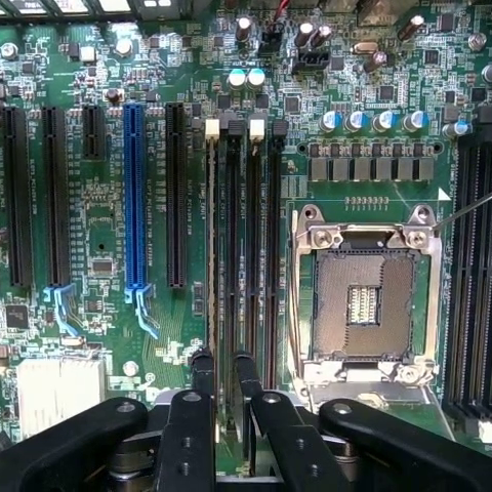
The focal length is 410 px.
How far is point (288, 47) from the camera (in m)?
0.196
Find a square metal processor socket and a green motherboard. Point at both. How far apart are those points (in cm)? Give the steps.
Square metal processor socket: pixel (364, 303), depth: about 20.6 cm
Green motherboard: pixel (109, 216), depth: about 20.9 cm
Offset across the image: about 13.9 cm
Depth offset = 20.9 - 20.6 = 0.3 cm
Distance = sqrt(offset across the image^2 + depth offset^2) = sqrt(13.9^2 + 0.3^2) = 13.9 cm
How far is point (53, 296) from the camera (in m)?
0.204
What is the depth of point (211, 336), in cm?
21.0
